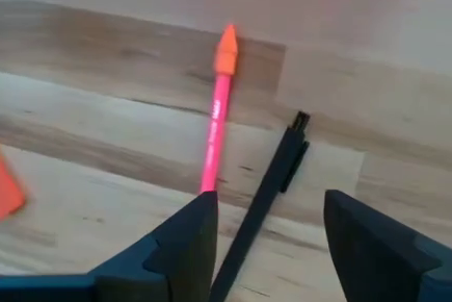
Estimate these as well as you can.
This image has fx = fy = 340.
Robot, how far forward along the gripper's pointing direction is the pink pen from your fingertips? 0.084 m.
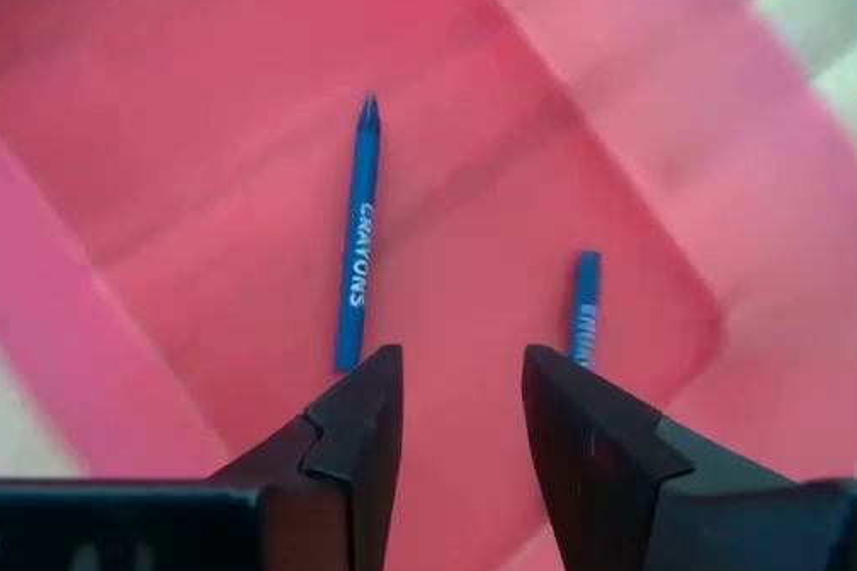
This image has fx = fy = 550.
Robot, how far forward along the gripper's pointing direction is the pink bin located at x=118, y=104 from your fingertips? 0.080 m.
